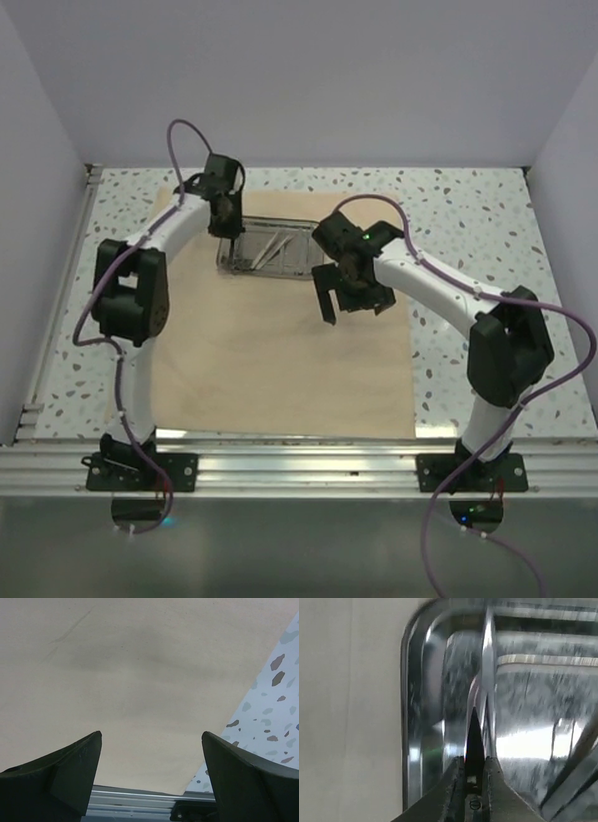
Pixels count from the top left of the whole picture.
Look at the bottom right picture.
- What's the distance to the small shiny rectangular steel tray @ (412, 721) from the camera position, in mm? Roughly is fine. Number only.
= 185
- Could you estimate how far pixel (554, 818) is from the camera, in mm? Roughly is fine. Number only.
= 200
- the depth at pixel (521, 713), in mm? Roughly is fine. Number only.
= 184
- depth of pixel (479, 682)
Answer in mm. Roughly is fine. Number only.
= 179
